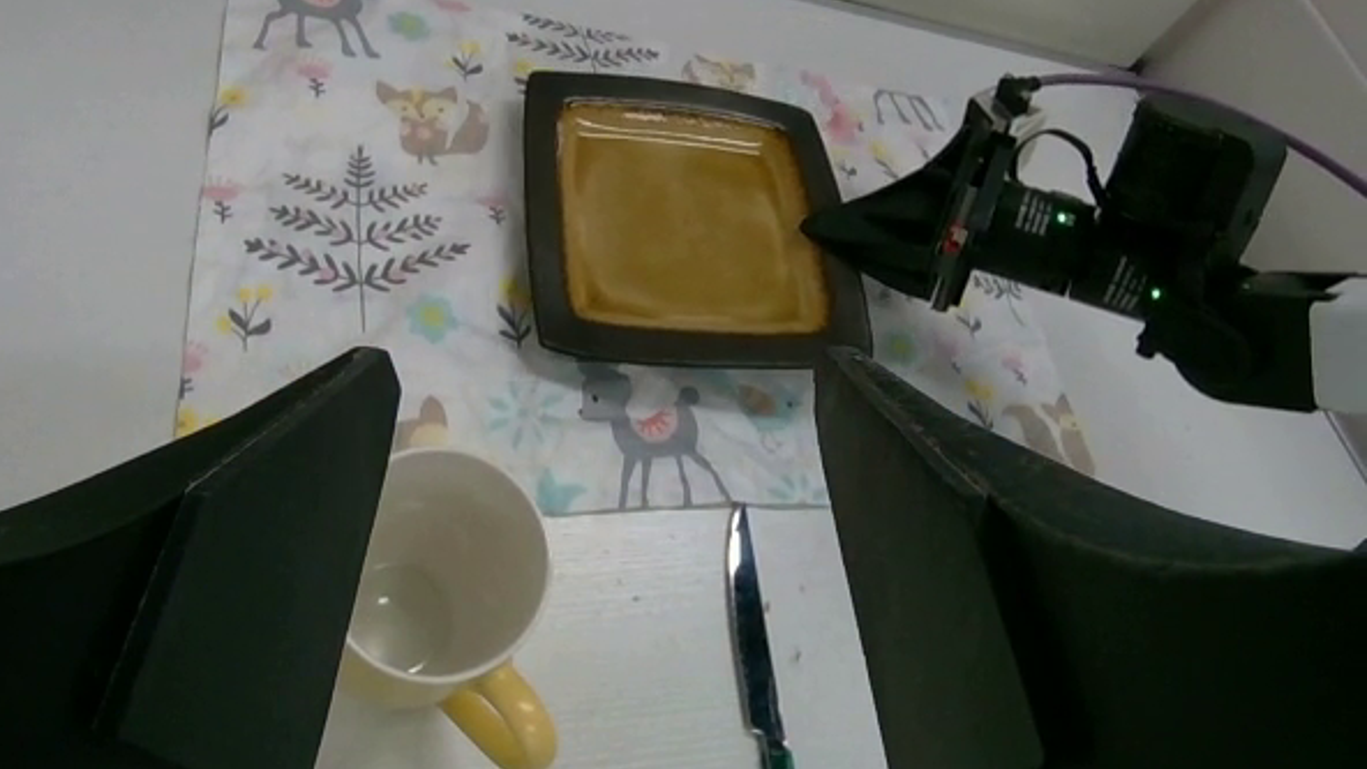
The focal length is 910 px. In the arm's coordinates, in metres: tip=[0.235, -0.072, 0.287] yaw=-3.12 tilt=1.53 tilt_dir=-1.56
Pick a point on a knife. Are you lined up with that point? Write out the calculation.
Knife: at (749, 622)
Going straight down, the gripper lands at: (366, 693)
Gap right in the picture ≈ 0.176 m
Gap up in the picture ≈ 0.045 m
Picture right, in the arm's axes = (cos(yaw), sin(yaw)) = (cos(-3.12), sin(-3.12)) = (-1.000, -0.022)
Picture up, in the arm's axes = (-sin(yaw), cos(yaw)) = (0.022, -1.000)
Move = gap right * picture right + gap up * picture up = 0.176 * (-1.000, -0.022) + 0.045 * (0.022, -1.000) = (-0.175, -0.049) m
Target = tip + move = (0.235, -0.072) + (-0.175, -0.049) = (0.060, -0.121) m
Length of the move = sqrt((-0.175)^2 + (-0.049)^2) = 0.182 m
Lined up (within 0.02 m)? 0.182 >= 0.02, so no
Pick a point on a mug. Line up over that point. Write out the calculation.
Mug: at (456, 573)
Going straight down, the gripper lands at: (366, 693)
Gap right in the picture ≈ 0.026 m
Gap up in the picture ≈ 0.043 m
Picture right, in the arm's axes = (cos(yaw), sin(yaw)) = (cos(-3.12), sin(-3.12)) = (-1.000, -0.022)
Picture up, in the arm's axes = (-sin(yaw), cos(yaw)) = (0.022, -1.000)
Move = gap right * picture right + gap up * picture up = 0.026 * (-1.000, -0.022) + 0.043 * (0.022, -1.000) = (-0.025, -0.044) m
Target = tip + move = (0.235, -0.072) + (-0.025, -0.044) = (0.210, -0.116) m
Length of the move = sqrt((-0.025)^2 + (-0.044)^2) = 0.051 m
Lined up before the move (within 0.02 m)? 0.051 >= 0.02, so no
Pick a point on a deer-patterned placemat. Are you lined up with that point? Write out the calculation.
Deer-patterned placemat: at (363, 211)
Going straight down, the gripper lands at: (366, 693)
Gap right in the picture ≈ -0.042 m
Gap up in the picture ≈ 0.236 m
Picture right, in the arm's axes = (cos(yaw), sin(yaw)) = (cos(-3.12), sin(-3.12)) = (-1.000, -0.022)
Picture up, in the arm's axes = (-sin(yaw), cos(yaw)) = (0.022, -1.000)
Move = gap right * picture right + gap up * picture up = -0.042 * (-1.000, -0.022) + 0.236 * (0.022, -1.000) = (0.047, -0.235) m
Target = tip + move = (0.235, -0.072) + (0.047, -0.235) = (0.282, -0.307) m
Length of the move = sqrt(0.047^2 + (-0.235)^2) = 0.240 m
Lined up (within 0.02 m)? 0.240 >= 0.02, so no
